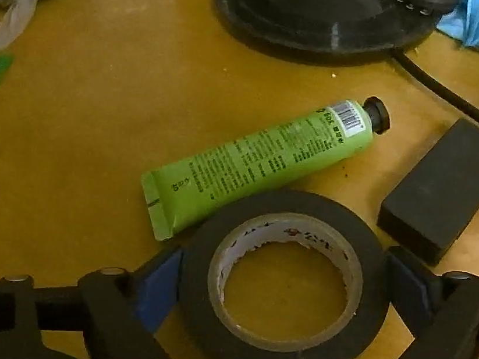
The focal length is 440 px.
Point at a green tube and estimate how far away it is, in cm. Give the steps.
Location: (261, 159)
Edge pixels: (148, 210), (383, 104)
Size in the image = √((383 − 148)² + (210 − 104)²) = 258 px
Actual size ≈ 11.0 cm
Distance from the camera = focal length × actual size ÷ size in the image = 440 × 11.0 ÷ 258 = 18.8 cm
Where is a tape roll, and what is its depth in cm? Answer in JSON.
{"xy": [284, 276], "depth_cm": 15.8}
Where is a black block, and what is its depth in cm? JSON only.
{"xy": [444, 188], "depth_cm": 16.8}
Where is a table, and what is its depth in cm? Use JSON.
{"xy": [69, 116], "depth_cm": 20.5}
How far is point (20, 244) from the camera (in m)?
0.156
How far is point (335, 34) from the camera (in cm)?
22.5
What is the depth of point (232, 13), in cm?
24.3
